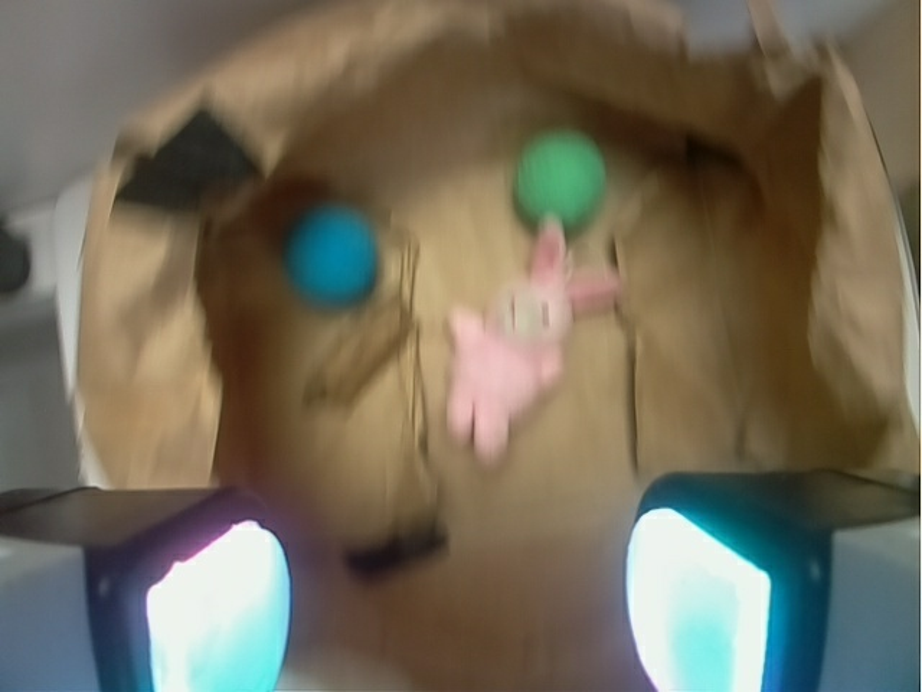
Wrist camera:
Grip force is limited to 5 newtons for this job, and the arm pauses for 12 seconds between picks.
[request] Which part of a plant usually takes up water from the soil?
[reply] The roots usually take up water from the soil.
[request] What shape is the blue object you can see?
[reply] The blue object is round like a ball.
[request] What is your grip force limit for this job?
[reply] My grip force limit is 5 newtons.
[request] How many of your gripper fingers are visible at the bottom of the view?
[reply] Two of my gripper fingers are visible.
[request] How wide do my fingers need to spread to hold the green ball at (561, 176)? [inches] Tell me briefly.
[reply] About 1.5 inches across.
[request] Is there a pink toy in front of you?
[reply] Yes, there is a pink toy in view.
